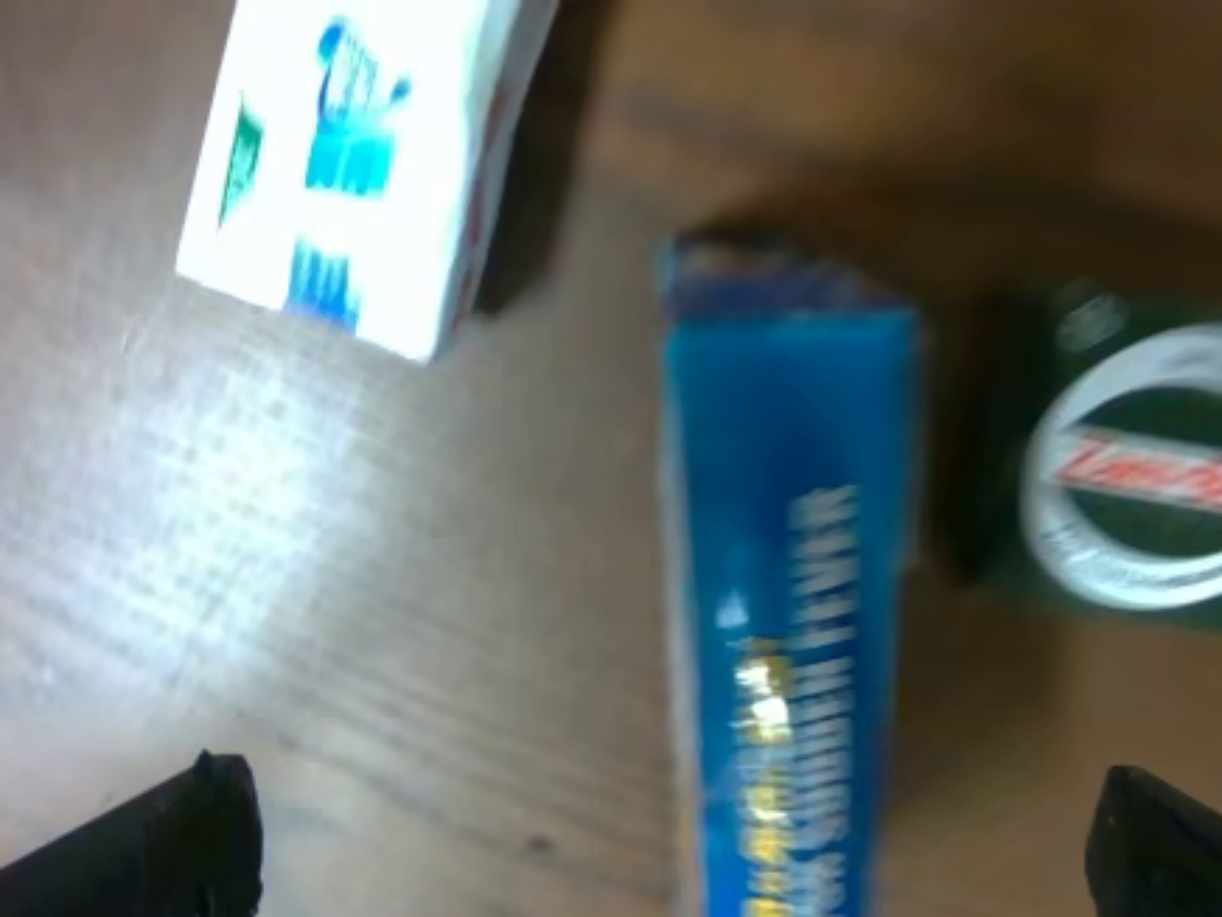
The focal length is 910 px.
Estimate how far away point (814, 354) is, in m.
0.093
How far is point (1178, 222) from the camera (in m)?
0.182
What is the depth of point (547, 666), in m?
0.222
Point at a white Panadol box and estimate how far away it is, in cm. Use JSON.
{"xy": [374, 85], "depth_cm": 15.0}
